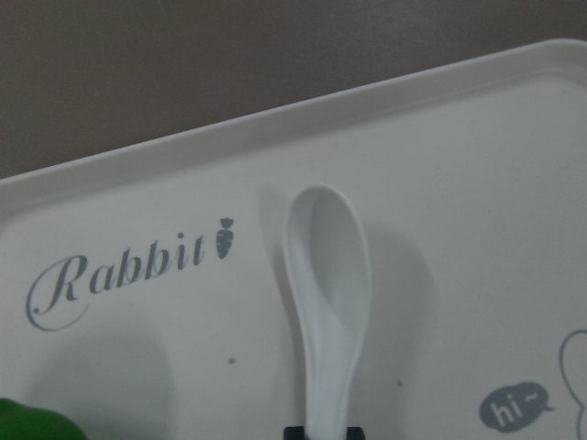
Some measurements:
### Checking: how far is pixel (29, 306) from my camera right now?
Roughly 16.8 cm.

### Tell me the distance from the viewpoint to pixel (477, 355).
Roughly 16.7 cm.

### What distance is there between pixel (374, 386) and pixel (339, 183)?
Roughly 8.2 cm.

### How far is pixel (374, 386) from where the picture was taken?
Roughly 16.3 cm.

